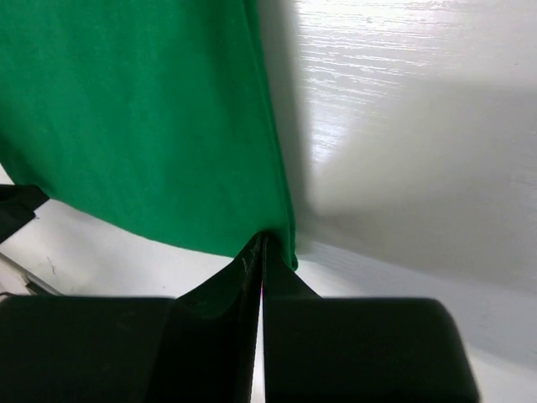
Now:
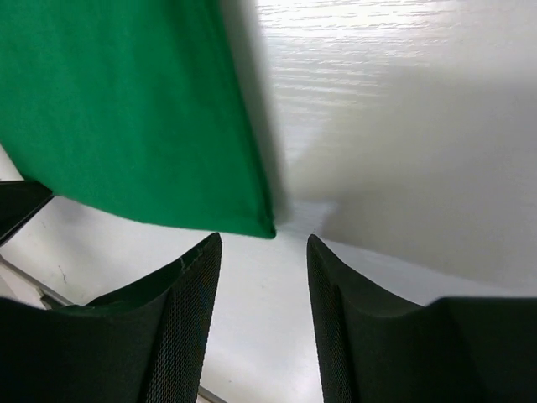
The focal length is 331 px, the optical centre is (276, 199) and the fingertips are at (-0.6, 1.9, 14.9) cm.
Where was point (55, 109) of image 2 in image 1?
[55, 113]
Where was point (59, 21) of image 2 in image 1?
[66, 23]
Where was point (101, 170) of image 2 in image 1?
[104, 181]
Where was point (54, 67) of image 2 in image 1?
[57, 70]
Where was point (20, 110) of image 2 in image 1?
[12, 106]
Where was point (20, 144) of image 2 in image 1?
[9, 141]
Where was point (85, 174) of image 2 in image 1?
[85, 182]
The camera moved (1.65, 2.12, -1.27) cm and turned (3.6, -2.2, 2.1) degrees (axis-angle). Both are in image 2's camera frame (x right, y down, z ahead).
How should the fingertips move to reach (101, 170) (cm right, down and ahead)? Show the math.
In image 1: (104, 181)
Lens distortion: small
Corrected for the turn = (104, 181) rotated by (-3.6, 2.2, -2.1) degrees = (120, 208)
Disparity in y = 208 - 170 = 38 px
Pixels from centre = 208 - 199 = 9 px
Depth = (focal length * move down - pixels from centre * move ahead) / disparity = (331 * 2.12 - 9 * (-1.27)) / 38 = (701.72 - (-11.43)) / 38 = 713.15 / 38 = 18.8 cm
Right of the camera ~ -10.1 cm
Down from the camera ~ -1.7 cm
Offset = (right, down, depth) - fingertips = (-10.1, -1.7, 18.8) - (-0.6, 1.9, 14.9) = (-9.5, -3.6, 3.9) cm
Between the fingers? no
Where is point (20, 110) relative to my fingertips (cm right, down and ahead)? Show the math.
In image 1: (12, 106)
Lens distortion: small
Corrected for the turn = (12, 106) rotated by (-3.6, 2.2, -2.1) degrees = (33, 139)
Disparity in y = 139 - 110 = 29 px
Pixels from centre = 139 - 199 = -60 px
Depth = (focal length * move down - pixels from centre * move ahead) / disparity = (331 * 2.12 - (-60) * (-1.27)) / 29 = (701.72 - 76.2) / 29 = 625.52 / 29 = 21.6 cm
Right of the camera ~ -17.0 cm
Down from the camera ~ -5.9 cm
Offset = (right, down, depth) - fingertips = (-17.0, -5.9, 21.6) - (-0.6, 1.9, 14.9) = (-16.4, -7.8, 6.7) cm
Between the fingers? no
